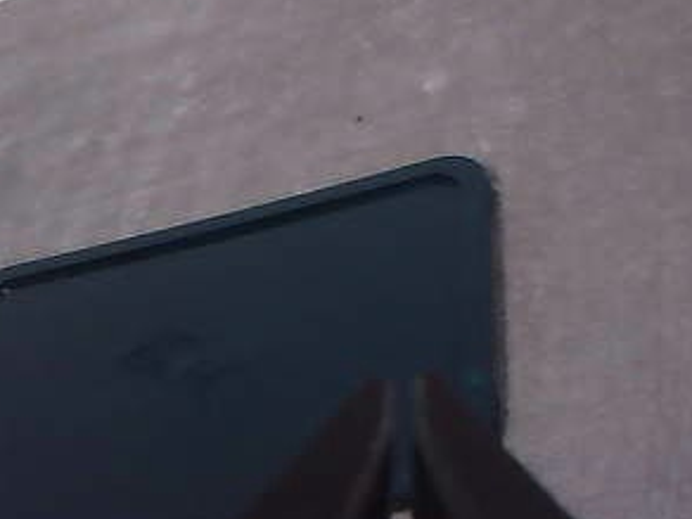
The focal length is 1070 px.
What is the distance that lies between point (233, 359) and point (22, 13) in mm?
457

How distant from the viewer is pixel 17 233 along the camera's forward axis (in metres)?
0.565

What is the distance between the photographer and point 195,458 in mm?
400

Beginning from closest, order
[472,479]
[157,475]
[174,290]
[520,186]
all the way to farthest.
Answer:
[472,479], [157,475], [520,186], [174,290]

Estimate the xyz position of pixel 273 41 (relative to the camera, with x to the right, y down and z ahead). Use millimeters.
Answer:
(-42, -125, 607)

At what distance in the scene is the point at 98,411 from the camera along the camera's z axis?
438 mm

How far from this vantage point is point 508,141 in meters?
0.463

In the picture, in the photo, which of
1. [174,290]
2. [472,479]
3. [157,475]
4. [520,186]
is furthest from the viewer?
[174,290]

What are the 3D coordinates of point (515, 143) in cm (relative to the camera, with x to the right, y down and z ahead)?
(7.4, -5.0, 46.1)

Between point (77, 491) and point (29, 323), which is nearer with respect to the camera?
point (77, 491)

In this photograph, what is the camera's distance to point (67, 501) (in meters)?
0.412

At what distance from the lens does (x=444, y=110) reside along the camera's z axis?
1.632 feet

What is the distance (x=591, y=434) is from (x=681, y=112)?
15.6 cm

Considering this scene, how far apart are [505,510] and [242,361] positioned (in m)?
0.337

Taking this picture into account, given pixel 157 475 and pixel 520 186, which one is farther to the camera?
pixel 520 186

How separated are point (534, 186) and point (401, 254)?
0.204 feet

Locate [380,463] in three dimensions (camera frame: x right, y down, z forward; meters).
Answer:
(0.003, 0.019, 0.102)

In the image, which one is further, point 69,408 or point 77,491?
point 69,408

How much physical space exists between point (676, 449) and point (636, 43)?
8.46 inches

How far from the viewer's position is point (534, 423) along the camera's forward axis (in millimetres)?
360

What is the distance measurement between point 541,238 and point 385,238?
6.6 centimetres

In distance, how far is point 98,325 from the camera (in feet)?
1.559

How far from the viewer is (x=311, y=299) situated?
0.433m
